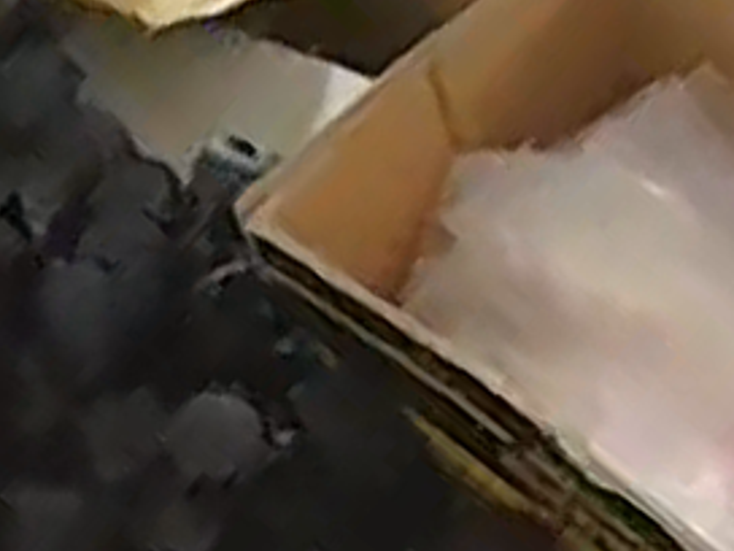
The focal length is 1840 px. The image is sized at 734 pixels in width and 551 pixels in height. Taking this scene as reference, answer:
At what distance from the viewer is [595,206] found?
76.1 cm

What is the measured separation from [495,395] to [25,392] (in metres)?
0.188

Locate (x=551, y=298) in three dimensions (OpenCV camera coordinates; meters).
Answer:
(0.077, 0.009, 0.759)

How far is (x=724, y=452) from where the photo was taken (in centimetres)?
72.2

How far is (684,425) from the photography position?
28.66 inches

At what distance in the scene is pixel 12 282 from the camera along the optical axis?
768 mm

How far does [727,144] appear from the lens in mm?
782

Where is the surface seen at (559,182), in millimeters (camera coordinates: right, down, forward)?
(81, -39, 770)

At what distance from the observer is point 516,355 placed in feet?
2.483

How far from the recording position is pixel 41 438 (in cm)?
72.0

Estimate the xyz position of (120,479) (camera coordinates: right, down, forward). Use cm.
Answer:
(-9.3, 7.8, 71.8)

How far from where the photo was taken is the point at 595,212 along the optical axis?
0.760 metres

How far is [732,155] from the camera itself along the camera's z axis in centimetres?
78.1
